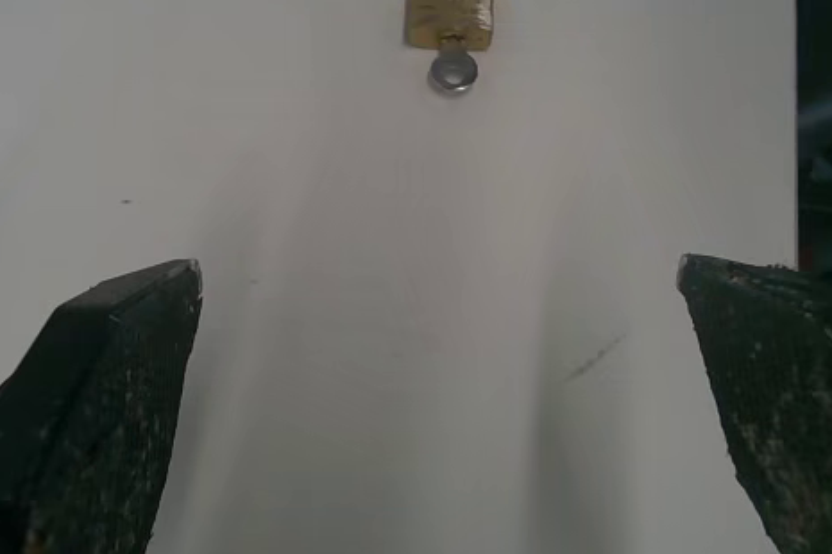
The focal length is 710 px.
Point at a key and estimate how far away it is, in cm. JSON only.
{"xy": [453, 74], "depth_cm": 18.1}
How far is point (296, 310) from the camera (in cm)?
15.5
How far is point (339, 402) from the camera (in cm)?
14.5
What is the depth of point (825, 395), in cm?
7.0
